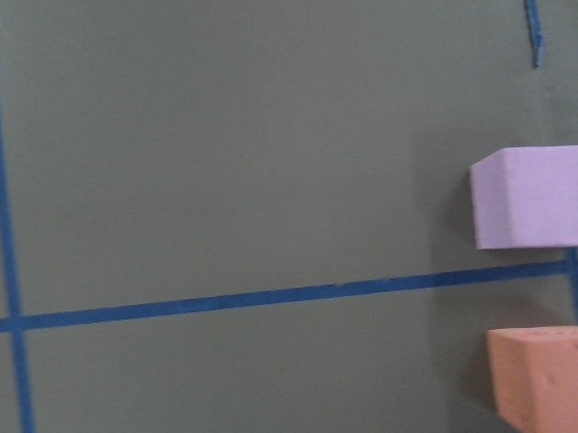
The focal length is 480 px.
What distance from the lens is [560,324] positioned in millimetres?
332

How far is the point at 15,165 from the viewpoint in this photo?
353mm

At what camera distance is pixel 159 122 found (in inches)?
13.91

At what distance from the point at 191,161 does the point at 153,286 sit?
9.4 centimetres

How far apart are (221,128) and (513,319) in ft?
0.814

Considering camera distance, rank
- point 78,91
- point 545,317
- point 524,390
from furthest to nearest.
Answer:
point 78,91 > point 545,317 > point 524,390

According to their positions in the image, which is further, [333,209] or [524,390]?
[333,209]

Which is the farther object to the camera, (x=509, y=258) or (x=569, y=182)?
(x=509, y=258)

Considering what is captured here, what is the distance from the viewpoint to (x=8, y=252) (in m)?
0.348

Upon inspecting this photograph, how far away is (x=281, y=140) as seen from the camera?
0.350m

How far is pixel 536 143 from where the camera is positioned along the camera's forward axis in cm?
34.4

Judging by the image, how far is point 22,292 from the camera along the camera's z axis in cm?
34.5

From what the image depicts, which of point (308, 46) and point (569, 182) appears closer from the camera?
point (569, 182)

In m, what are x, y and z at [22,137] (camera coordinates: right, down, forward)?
(-0.195, -0.058, 0.355)

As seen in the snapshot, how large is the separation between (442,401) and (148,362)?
208 millimetres

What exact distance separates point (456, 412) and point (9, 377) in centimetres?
31.6

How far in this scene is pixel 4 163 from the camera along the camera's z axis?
354 millimetres

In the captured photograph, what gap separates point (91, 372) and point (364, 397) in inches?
7.63

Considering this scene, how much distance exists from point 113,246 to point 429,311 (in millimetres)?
230

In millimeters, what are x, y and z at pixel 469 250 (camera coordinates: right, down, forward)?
(128, 24, 339)

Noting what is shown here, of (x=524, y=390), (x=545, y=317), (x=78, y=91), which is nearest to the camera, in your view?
(x=524, y=390)

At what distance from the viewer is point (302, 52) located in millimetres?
355

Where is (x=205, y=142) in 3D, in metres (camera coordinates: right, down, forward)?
(-0.060, -0.054, 0.351)
